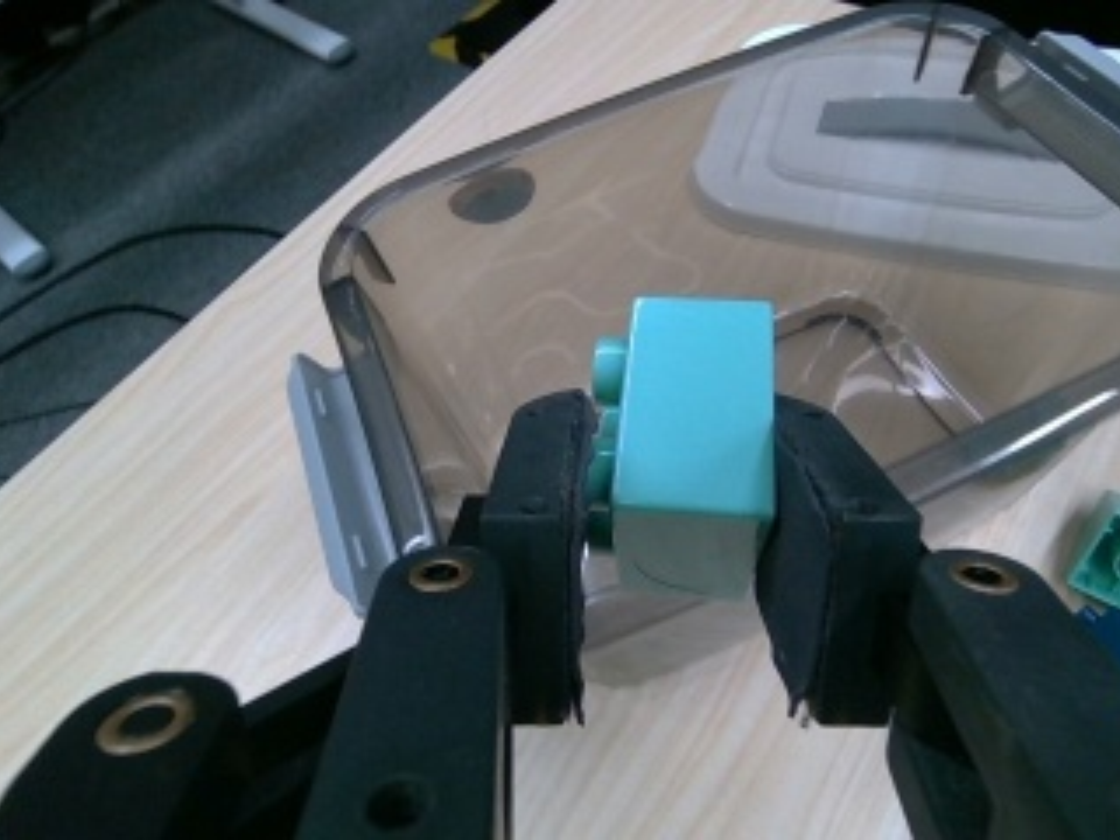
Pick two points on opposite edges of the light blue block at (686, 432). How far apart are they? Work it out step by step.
Actual span ≈ 4.3 cm
Edges: (686, 299), (686, 593)
Span in the image = 593 − 299 = 294 px
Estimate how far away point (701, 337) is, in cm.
10.9
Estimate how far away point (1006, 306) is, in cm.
35.0
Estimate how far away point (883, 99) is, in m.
0.284
